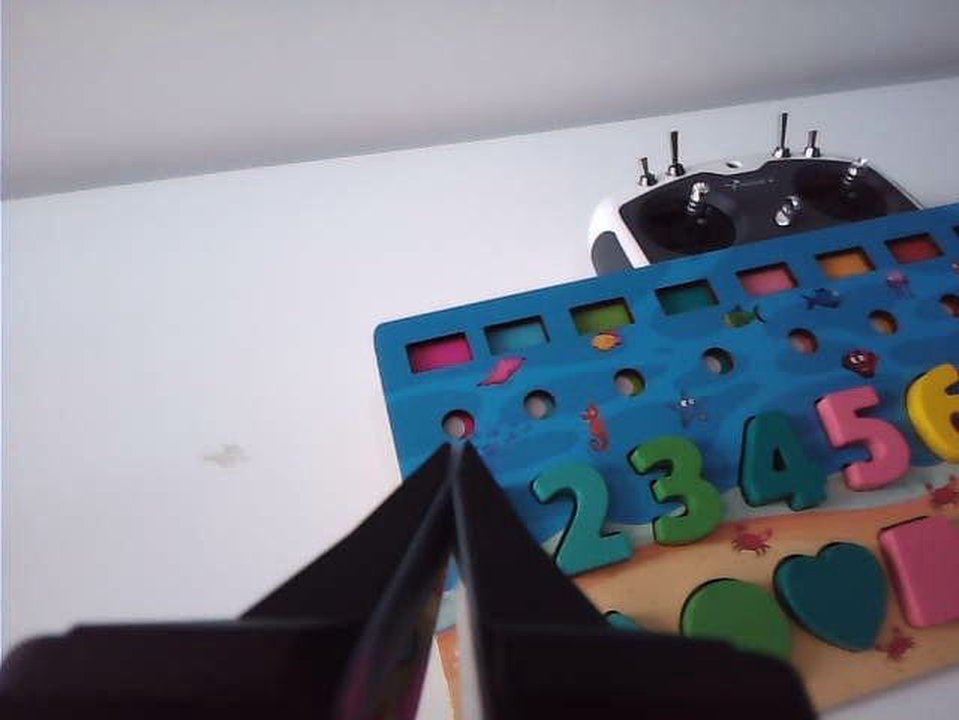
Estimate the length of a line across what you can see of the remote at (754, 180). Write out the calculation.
True size ≈ 14.2 cm
Opposite edges: (594, 214), (860, 159)
Apparent size = sqrt((860 - 594)^2 + (214 - 159)^2) = 272 px
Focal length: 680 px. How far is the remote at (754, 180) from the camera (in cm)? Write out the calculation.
Depth = focal length * true size / apparent size = 680 * 14.2 / 272 = 35.5 cm
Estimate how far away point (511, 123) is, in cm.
55.6
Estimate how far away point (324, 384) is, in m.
0.352
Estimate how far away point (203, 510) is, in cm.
30.0
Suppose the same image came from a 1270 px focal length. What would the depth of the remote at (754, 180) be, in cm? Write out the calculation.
Depth = focal length * true size / apparent size = 1270 * 14.2 / 272 = 66.3 cm
